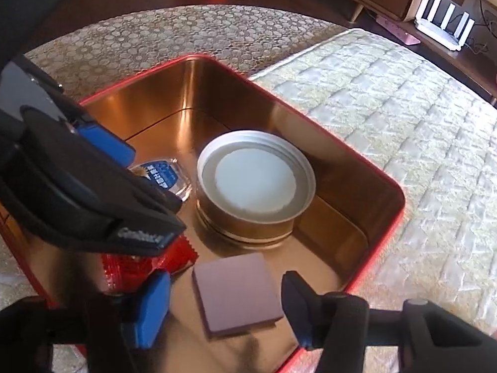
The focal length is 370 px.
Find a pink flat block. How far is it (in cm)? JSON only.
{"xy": [238, 294], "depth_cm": 19.4}
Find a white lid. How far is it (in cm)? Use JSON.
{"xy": [253, 184], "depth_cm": 23.2}
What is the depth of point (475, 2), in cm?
125.3
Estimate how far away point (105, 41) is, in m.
0.38
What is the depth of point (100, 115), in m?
0.23
